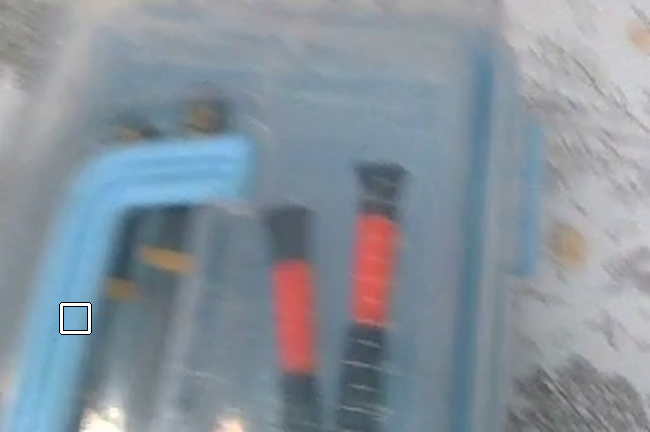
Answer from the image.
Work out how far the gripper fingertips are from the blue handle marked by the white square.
approx 0.126 metres
